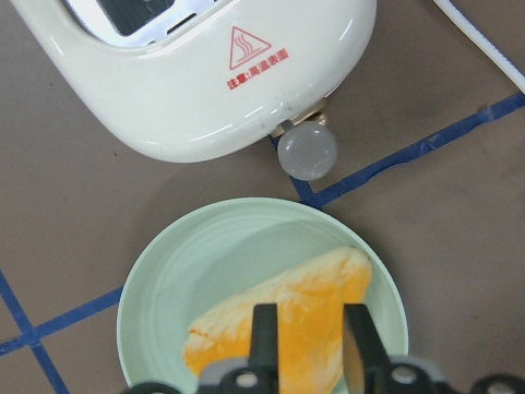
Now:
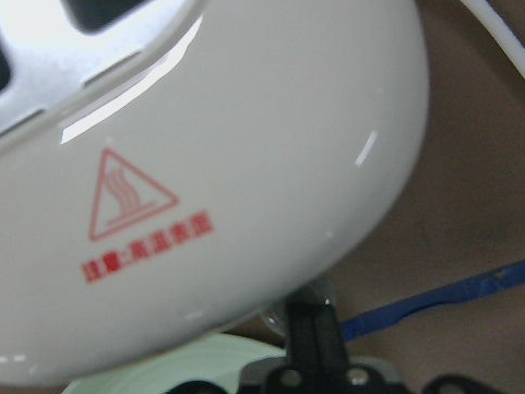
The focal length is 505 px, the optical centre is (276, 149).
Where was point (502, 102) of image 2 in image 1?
[423, 22]
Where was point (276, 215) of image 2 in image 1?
[316, 48]
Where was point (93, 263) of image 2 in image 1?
[232, 80]
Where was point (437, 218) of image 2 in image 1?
[388, 106]
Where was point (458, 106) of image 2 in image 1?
[395, 28]
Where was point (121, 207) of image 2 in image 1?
[244, 52]
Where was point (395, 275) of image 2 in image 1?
[364, 149]
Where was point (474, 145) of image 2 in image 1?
[407, 54]
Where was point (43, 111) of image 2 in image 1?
[195, 14]
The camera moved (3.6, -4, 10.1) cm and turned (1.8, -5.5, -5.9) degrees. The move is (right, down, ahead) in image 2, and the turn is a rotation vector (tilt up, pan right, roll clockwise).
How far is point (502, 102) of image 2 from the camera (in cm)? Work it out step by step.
Same point in image 1: (423, 22)
Lens distortion: small
With the camera's turn undone = (423, 22) rotated by (-1.8, 5.5, 5.9) degrees = (488, 53)
Shift in y = 53 - 102 = -49 px
Pixels from centre = 53 - 149 = -96 px
Depth = (focal length · move down - pixels from centre · move ahead) / shift = (505 · (-4) - (-96) · 10.1) / (-49) = (-2020 - (-969.6)) / (-49) = -1050.4 / (-49) = 21.4 cm
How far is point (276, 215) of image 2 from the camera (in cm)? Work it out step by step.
Same point in image 1: (316, 48)
Lens distortion: small
With the camera's turn undone = (316, 48) rotated by (-1.8, 5.5, 5.9) degrees = (374, 70)
Shift in y = 70 - 215 = -145 px
Pixels from centre = 70 - 149 = -79 px
Depth = (focal length · move down - pixels from centre · move ahead) / shift = (505 · (-4) - (-79) · 10.1) / (-145) = (-2020 - (-797.9)) / (-145) = -1222.1 / (-145) = 8.4 cm
